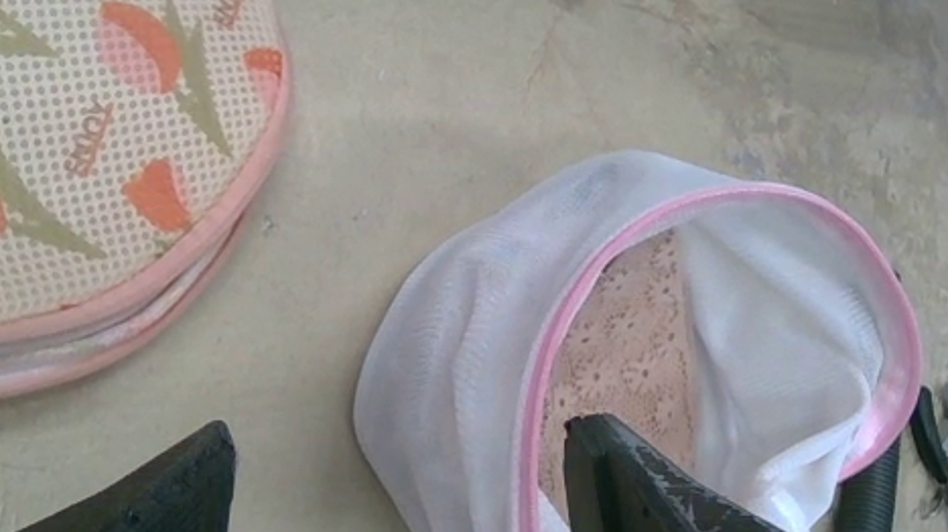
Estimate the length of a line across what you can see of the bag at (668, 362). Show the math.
Physical span ≈ 17.2 cm
Endpoints: (409, 524), (870, 238)
Span in pixels = √((870 - 409)² + (524 - 238)²) = 543 px
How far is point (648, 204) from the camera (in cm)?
25.7
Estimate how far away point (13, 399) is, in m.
0.249
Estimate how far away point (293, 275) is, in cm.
30.6
